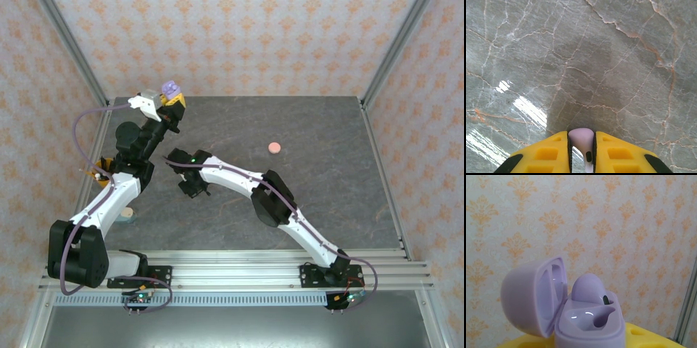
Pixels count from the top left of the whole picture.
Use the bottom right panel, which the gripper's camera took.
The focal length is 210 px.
Tell me the distance from the viewpoint to pixel (519, 236). I need it in centimeters.
Answer: 44.0
Estimate depth: pixel (560, 203). I need it in centimeters.
Answer: 46.5
The lilac case at (587, 343) is how far from the camera? I need it in centimeters.
Answer: 5.0
What is the depth value of pixel (669, 232)? I need it in centimeters.
Answer: 67.7
Which of pixel (618, 315) and pixel (559, 245) is at the greater distance from the camera?
Answer: pixel (559, 245)
Please estimate how far the lilac case at (587, 343) lies from pixel (669, 181). I need it in centimeters.
Answer: 67.5
Is pixel (669, 181) or is pixel (573, 211) the farther one from the camera?
Answer: pixel (669, 181)
